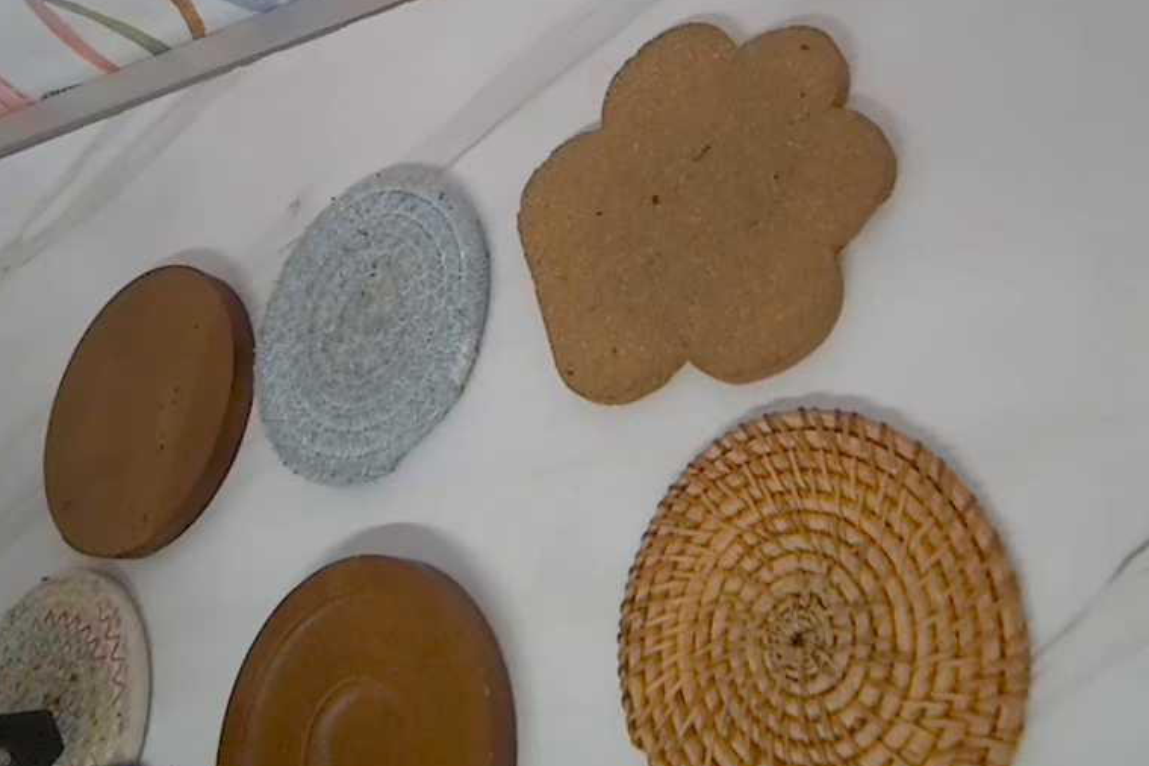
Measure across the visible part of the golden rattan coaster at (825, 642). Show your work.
Actual size ≈ 10.5 cm
Edges: (621, 653), (1028, 653)
Size in the image = 1028 - 621 = 407 px
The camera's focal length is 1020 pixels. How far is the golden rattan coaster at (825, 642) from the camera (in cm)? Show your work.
Distance = focal length * actual size / size in the image = 1020 * 10.5 / 407 = 26.3 cm
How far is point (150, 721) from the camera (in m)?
0.356
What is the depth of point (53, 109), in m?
0.563
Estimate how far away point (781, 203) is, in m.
0.299
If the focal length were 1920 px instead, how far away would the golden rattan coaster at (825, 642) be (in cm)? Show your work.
Distance = focal length * actual size / size in the image = 1920 * 10.5 / 407 = 49.5 cm
